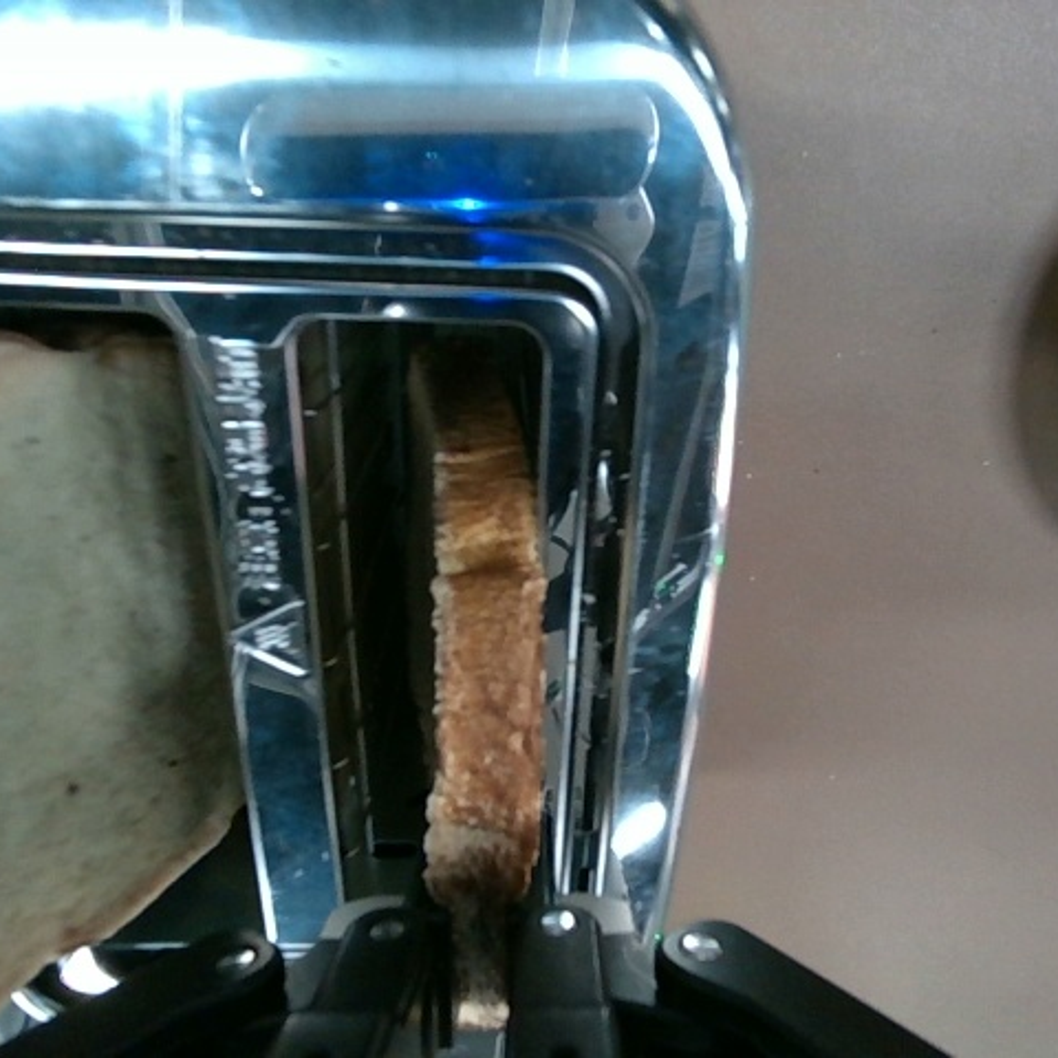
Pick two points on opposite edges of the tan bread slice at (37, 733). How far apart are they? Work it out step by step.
Real span ≈ 9.3 cm
Opposite edges: (37, 347), (37, 970)
Apparent span = 970 − 347 = 623 px
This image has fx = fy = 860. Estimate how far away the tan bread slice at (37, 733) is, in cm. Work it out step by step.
Distance from the camera = focal length × real span ÷ apparent span = 860 × 9.3 ÷ 623 = 12.8 cm
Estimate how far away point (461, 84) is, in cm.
10.5
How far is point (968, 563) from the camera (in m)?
0.350
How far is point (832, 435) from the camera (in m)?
0.324
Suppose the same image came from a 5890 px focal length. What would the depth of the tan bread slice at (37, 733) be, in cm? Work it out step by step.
Distance from the camera = focal length × real span ÷ apparent span = 5890 × 9.3 ÷ 623 = 87.9 cm
